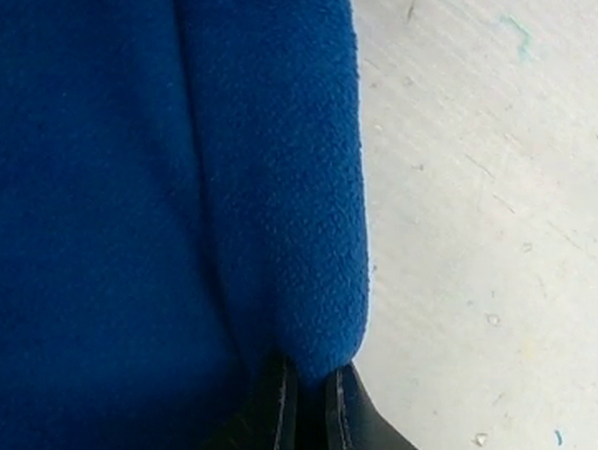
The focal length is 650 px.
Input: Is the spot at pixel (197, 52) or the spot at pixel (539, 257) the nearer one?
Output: spot at pixel (197, 52)
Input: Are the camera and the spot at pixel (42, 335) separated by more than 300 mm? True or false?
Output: False
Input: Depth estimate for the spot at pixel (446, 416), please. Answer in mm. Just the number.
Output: 182
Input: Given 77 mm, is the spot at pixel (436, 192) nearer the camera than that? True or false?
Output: False
